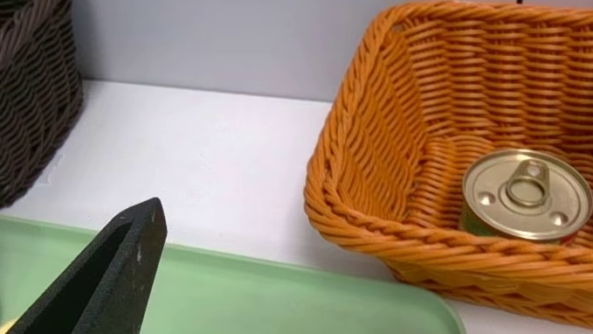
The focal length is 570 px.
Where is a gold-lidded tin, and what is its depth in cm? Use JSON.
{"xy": [525, 191], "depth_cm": 29.5}
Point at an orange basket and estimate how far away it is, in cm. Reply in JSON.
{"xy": [479, 78], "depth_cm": 35.9}
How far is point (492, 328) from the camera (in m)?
0.300
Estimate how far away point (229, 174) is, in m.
0.395
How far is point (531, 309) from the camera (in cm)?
29.4
